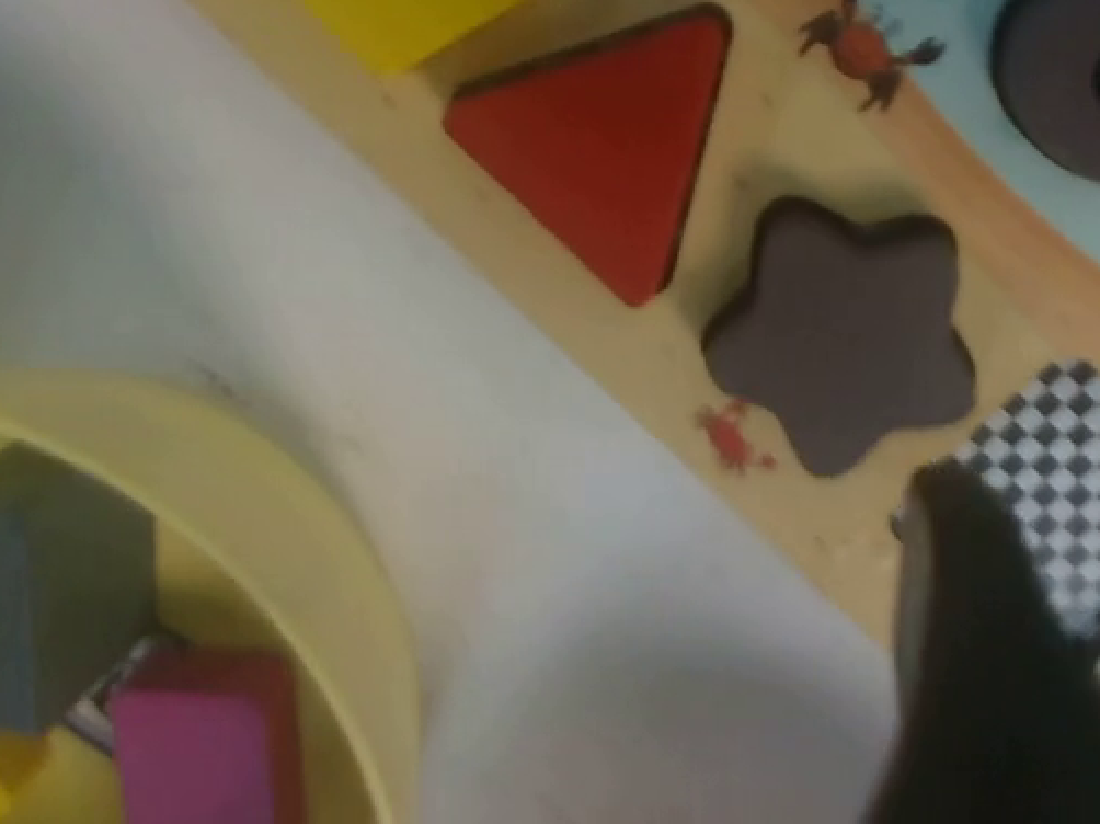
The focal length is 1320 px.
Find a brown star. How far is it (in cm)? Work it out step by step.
Pixel: (842, 336)
Edge pixels: (707, 322), (972, 360)
Size in the image = sqrt((972 - 707)^2 + (360 - 322)^2) = 268 px
Physical size ≈ 3.5 cm
Distance = focal length * physical size / size in the image = 1320 * 3.5 / 268 = 17.2 cm
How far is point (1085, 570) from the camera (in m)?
0.181
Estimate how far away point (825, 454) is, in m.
0.178
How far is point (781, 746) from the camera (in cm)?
19.6
